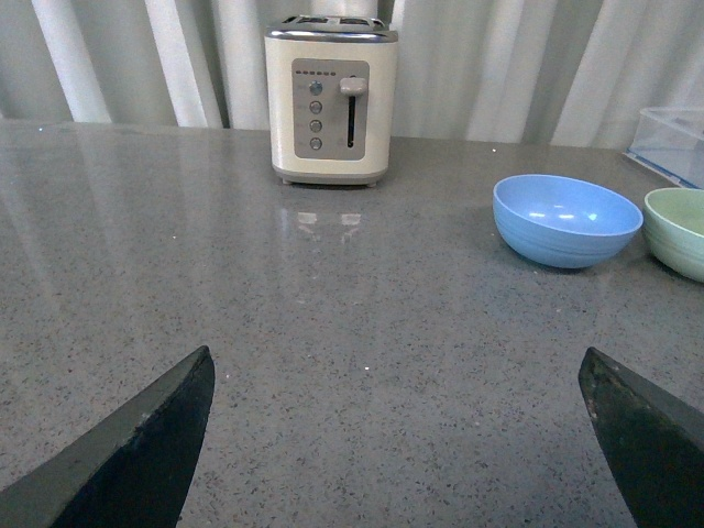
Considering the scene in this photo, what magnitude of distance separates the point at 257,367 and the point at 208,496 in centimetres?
9.4

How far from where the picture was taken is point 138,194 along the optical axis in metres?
0.538

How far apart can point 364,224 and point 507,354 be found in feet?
0.746

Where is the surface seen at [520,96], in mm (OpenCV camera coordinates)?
(287, -295, 739)

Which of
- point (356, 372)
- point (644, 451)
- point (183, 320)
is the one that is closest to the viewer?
point (644, 451)

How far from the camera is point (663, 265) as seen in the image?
438 mm

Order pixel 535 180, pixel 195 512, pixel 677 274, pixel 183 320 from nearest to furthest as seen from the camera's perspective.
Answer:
1. pixel 195 512
2. pixel 183 320
3. pixel 677 274
4. pixel 535 180

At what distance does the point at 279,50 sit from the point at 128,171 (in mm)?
283

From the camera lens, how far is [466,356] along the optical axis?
316 mm

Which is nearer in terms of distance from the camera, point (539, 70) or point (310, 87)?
point (310, 87)

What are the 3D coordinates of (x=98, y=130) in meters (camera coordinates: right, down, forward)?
(-0.438, -0.243, 0.752)

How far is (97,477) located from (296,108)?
19.53 inches

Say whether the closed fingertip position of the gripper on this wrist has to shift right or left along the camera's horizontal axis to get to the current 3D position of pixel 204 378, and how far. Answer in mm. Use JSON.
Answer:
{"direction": "left", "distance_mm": 41}

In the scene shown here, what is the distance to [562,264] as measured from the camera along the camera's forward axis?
0.406 metres

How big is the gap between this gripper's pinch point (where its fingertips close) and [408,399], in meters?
0.190

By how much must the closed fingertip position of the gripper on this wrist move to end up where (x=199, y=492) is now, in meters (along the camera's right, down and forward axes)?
(-0.086, 0.091, 0.119)

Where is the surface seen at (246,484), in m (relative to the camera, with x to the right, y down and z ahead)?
(-0.054, 0.110, 0.225)

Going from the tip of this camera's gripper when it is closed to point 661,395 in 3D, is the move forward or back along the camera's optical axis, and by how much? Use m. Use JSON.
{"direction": "back", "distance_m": 0.020}

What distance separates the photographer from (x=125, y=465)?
2.65 inches

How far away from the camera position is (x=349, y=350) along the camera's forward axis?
0.319 metres

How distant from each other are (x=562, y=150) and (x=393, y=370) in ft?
2.111

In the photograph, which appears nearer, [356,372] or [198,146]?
[356,372]

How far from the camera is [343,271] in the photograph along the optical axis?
0.410m

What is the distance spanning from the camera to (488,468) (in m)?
0.237

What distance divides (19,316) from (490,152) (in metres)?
0.675

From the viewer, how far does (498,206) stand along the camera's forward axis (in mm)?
422

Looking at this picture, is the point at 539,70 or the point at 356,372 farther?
the point at 539,70
